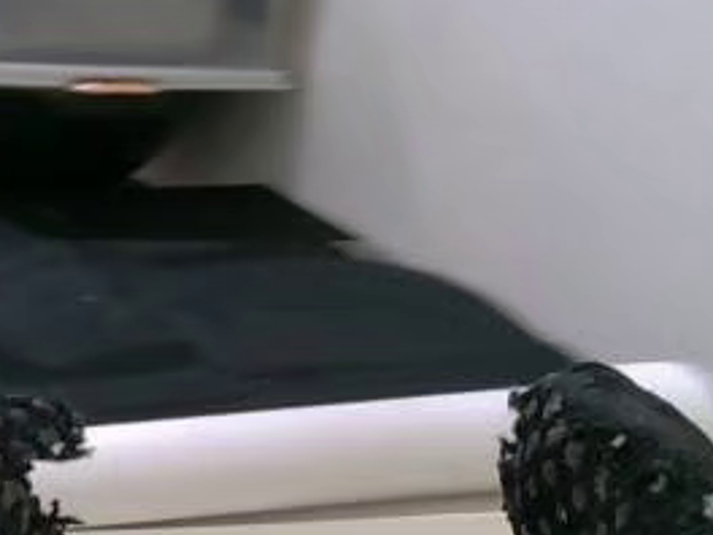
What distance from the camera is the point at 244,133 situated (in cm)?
81.2

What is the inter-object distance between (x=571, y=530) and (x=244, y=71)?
0.689 meters

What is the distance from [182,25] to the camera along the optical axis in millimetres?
740

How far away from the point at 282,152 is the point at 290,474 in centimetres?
50.2

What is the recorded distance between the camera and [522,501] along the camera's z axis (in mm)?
99

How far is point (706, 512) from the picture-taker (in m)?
0.076

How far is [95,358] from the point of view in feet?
1.564

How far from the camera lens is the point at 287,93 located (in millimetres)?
786

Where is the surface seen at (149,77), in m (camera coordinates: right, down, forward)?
(-0.136, -0.124, 0.712)

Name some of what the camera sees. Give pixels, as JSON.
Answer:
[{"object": "loose leg", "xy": [212, 460]}]

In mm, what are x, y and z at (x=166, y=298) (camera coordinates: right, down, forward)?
(-99, 16, 560)

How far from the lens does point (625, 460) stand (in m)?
0.083

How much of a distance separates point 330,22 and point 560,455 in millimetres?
683

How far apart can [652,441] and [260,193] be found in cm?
71.5

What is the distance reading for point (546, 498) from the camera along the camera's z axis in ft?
0.308
